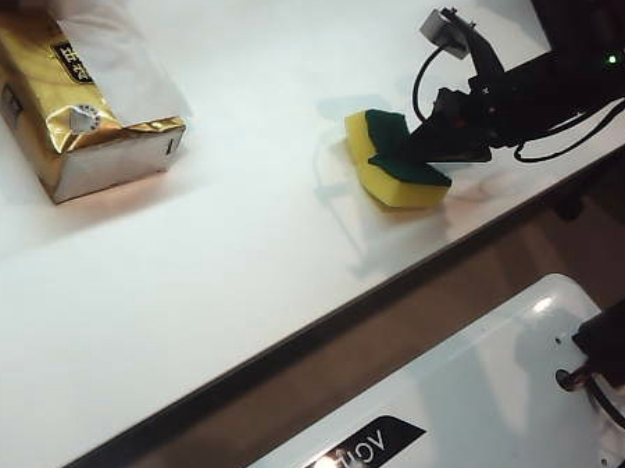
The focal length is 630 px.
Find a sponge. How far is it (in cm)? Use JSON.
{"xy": [397, 182], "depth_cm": 54.2}
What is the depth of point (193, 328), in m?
0.443
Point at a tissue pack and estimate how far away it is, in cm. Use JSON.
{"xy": [71, 135], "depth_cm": 42.0}
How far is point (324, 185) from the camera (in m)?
0.558
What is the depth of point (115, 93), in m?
0.448
